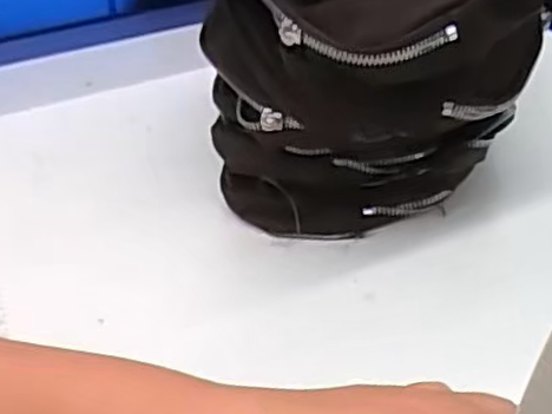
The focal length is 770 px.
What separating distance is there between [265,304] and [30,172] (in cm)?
17.5

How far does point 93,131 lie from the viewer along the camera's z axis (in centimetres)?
50.4

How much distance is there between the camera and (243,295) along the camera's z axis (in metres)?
0.396

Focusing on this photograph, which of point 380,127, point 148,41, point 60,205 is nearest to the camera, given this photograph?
point 380,127

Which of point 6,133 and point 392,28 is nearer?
point 392,28

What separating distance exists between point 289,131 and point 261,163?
0.028 meters

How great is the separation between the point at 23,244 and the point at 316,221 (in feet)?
0.508

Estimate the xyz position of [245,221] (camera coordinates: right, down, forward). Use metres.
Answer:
(-0.016, 0.008, 0.426)

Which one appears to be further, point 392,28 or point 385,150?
point 385,150

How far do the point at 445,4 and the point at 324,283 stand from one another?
0.149 meters

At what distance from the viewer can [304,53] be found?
0.375m

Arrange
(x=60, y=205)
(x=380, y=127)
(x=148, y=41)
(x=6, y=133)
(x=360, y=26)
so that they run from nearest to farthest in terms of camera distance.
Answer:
(x=360, y=26)
(x=380, y=127)
(x=60, y=205)
(x=6, y=133)
(x=148, y=41)

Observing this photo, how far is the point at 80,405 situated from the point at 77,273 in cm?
16.6

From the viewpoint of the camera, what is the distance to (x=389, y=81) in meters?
0.369

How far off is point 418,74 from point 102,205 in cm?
19.1

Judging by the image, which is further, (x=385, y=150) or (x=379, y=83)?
(x=385, y=150)

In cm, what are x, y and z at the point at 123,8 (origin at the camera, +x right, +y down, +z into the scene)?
(-11.8, -15.5, 63.6)

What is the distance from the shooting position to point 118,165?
47.0cm

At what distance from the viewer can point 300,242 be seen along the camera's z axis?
1.364 feet

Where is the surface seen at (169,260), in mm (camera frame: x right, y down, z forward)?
(-55, 28, 414)

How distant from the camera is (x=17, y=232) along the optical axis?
431mm

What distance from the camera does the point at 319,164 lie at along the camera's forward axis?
418mm

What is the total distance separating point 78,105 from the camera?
1.736ft
